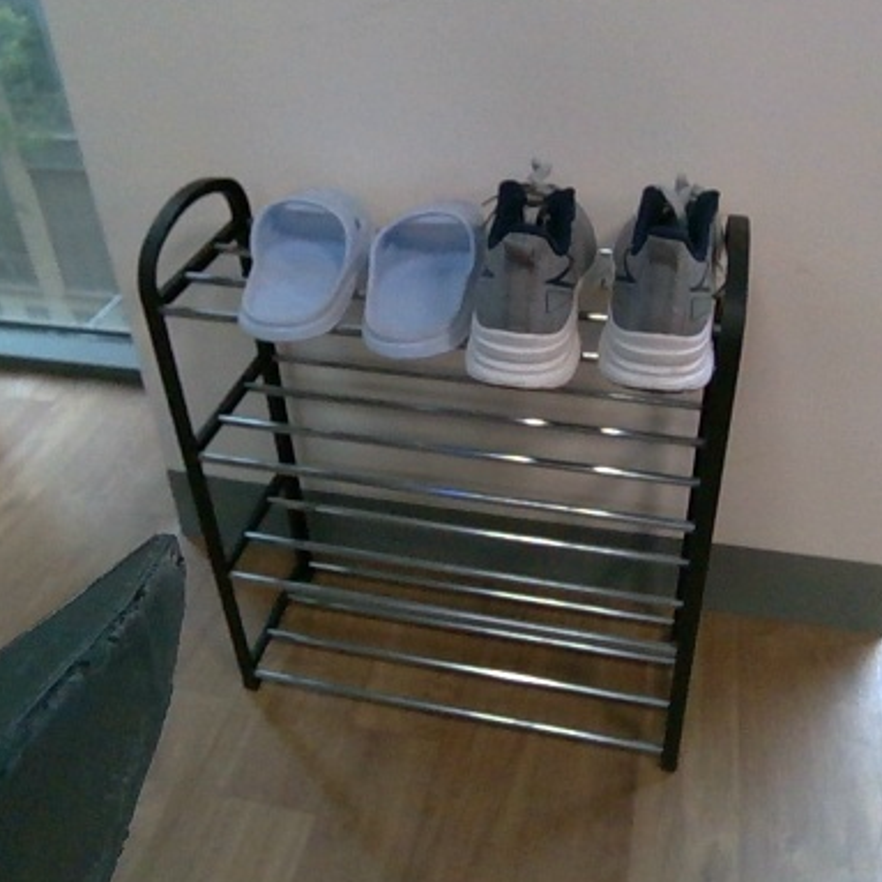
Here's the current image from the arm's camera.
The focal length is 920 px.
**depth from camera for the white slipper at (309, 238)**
around 29 inches

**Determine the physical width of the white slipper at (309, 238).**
around 4 inches

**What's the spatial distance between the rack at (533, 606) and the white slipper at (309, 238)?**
around 23 inches

